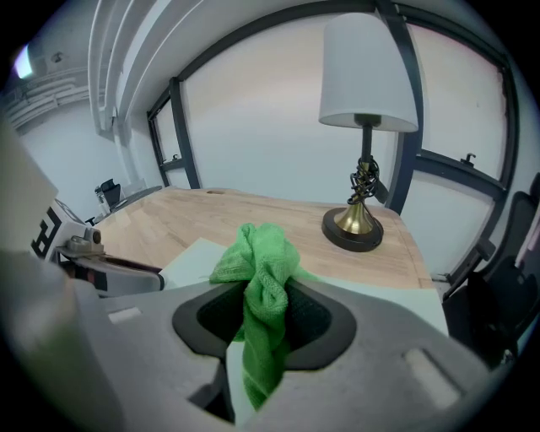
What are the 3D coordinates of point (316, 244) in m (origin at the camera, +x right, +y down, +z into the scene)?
(0.094, 0.059, 0.232)

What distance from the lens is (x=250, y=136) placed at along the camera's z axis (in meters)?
0.757

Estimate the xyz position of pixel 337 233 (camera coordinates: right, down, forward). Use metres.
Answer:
(0.131, 0.037, 0.221)

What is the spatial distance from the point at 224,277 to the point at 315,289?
2.70 inches

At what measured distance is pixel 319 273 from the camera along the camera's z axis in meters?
0.177

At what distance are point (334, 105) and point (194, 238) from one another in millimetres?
365

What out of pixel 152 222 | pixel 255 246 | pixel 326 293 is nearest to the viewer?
pixel 326 293

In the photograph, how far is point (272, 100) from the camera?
1.908ft

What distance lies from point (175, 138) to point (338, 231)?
1.729 meters

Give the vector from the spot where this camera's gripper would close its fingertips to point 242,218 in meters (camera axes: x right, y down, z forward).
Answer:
(-0.061, -0.038, 0.230)

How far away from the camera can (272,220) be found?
31.6 cm

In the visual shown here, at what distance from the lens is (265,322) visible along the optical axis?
0.080 m

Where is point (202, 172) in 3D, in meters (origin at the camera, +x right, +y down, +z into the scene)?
(-0.647, -0.406, 1.155)

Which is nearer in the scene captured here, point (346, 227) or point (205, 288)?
point (205, 288)

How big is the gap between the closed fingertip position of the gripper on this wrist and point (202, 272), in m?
0.077

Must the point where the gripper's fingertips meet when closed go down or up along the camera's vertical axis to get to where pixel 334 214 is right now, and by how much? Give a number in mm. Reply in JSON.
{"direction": "up", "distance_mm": 50}

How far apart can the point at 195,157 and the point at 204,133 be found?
292 mm

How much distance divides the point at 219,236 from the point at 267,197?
0.221 meters

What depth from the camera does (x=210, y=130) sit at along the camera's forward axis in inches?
34.32

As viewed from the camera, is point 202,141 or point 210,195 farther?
point 202,141

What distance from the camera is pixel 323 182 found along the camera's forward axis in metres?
0.696

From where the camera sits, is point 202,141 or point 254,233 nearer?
point 254,233

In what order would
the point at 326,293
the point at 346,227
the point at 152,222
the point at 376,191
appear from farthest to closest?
the point at 152,222 > the point at 346,227 > the point at 376,191 > the point at 326,293

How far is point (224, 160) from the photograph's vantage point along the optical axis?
0.954m

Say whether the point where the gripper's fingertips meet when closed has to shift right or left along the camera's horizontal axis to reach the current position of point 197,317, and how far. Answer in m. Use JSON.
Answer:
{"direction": "left", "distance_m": 0.026}

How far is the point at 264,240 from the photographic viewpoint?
0.105m

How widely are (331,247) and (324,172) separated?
571 mm
